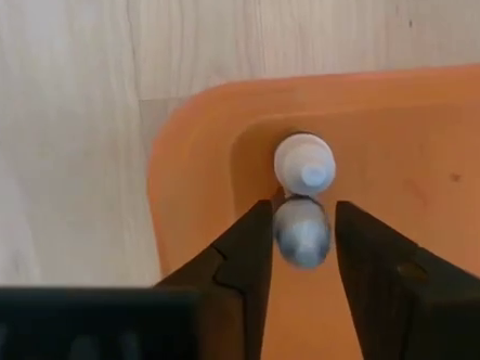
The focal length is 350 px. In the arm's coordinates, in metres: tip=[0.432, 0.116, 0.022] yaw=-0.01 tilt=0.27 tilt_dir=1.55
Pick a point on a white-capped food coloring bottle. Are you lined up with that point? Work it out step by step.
White-capped food coloring bottle: pixel (305, 165)
Where the gripper would land: (307, 225)
Error right in the image ≈ 0.000 m
Error up in the image ≈ 0.019 m
Image right, in the arm's axes = (cos(yaw), sin(yaw)) = (cos(-0.01), sin(-0.01)) = (1.000, -0.010)
Image up, in the arm's axes = (-sin(yaw), cos(yaw)) = (0.010, 1.000)
Move = error right · image right + error up · image up = 0.000 · (1.000, -0.010) + 0.019 · (0.010, 1.000) = (0.000, 0.019) m
New position = tip + move = (0.432, 0.116) + (0.000, 0.019) = (0.432, 0.135) m
Length of the move = √(0.000² + 0.019²) = 0.019 m
Lined up (within 0.02 m)? 0.019 < 0.02, so yes
